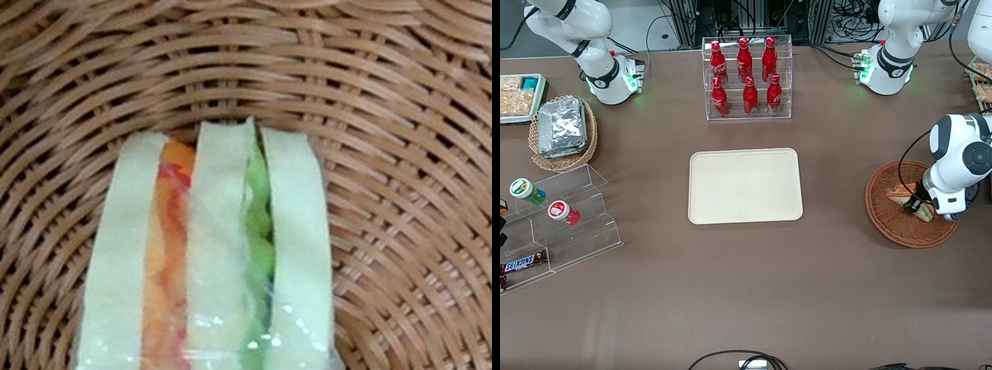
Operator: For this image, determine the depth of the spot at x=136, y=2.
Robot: 7.3 in
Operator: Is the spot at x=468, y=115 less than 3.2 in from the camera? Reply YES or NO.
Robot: NO
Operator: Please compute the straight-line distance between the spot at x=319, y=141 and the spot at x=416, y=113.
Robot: 1.0 in
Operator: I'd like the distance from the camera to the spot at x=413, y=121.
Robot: 7.2 in
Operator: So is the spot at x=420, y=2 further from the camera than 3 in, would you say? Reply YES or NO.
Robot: YES
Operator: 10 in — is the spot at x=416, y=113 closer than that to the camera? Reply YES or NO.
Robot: YES
